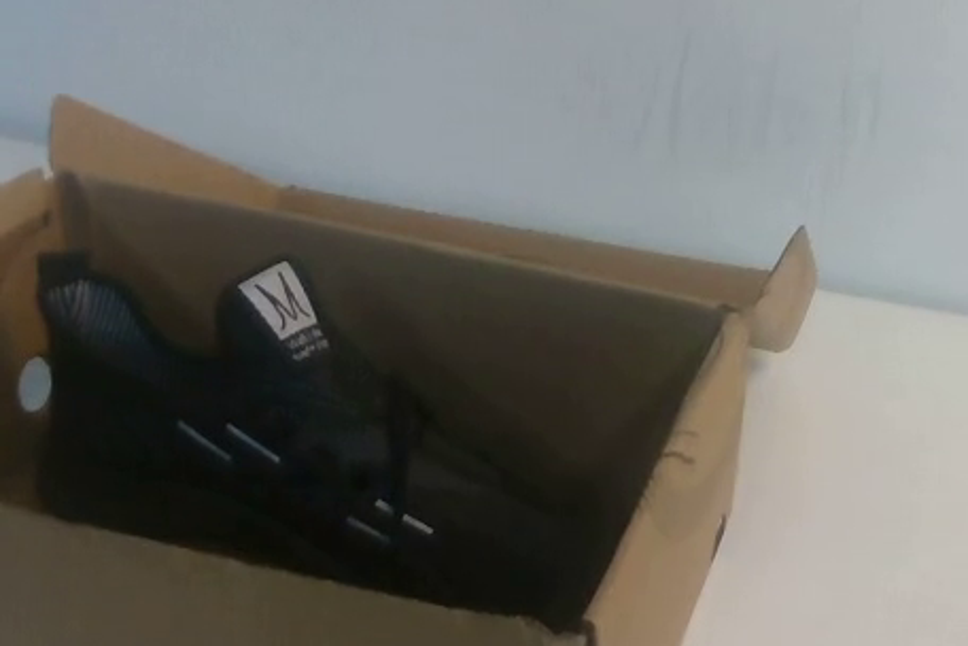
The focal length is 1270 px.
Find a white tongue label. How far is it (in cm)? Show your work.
Pixel: (277, 292)
Edge pixels: (263, 273), (294, 334)
Span in pixels = √((294 - 263)² + (334 - 273)²) = 68 px
Real span ≈ 2.7 cm
Depth = focal length × real span / span in pixels = 1270 × 2.7 / 68 = 50.4 cm
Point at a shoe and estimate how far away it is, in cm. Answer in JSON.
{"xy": [270, 451], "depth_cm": 49.8}
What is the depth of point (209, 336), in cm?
59.4
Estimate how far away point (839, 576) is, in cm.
56.0
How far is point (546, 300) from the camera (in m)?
0.543
